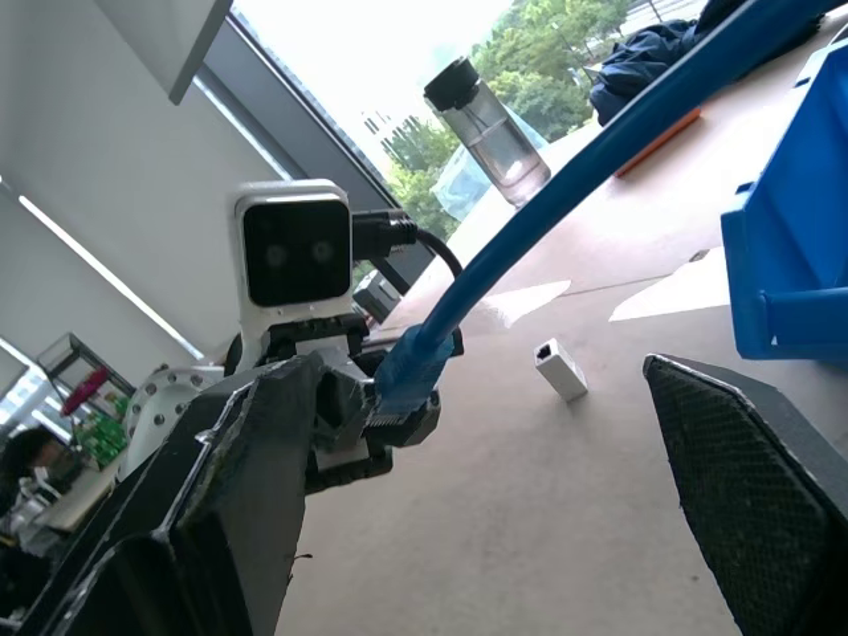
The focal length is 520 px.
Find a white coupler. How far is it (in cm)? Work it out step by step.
Location: (561, 370)
Edges: (539, 345), (580, 395)
Apparent span = √((580 - 539)² + (395 - 345)²) = 65 px
Actual span ≈ 4.0 cm
Depth = focal length × actual span / apparent span = 520 × 4.0 / 65 = 32.0 cm
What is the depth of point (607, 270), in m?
0.413
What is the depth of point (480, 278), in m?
0.086
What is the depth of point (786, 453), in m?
0.063
